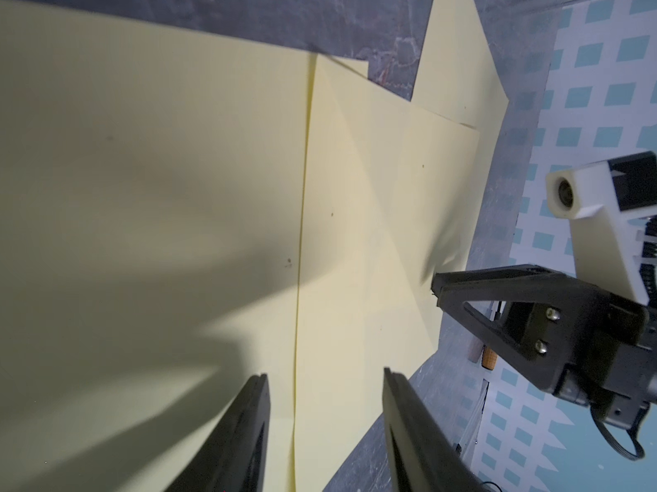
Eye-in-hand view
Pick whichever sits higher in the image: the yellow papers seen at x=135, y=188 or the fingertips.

In the image, the yellow papers seen at x=135, y=188 appears higher than the fingertips.

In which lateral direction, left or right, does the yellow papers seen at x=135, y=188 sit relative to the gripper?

My answer: left.

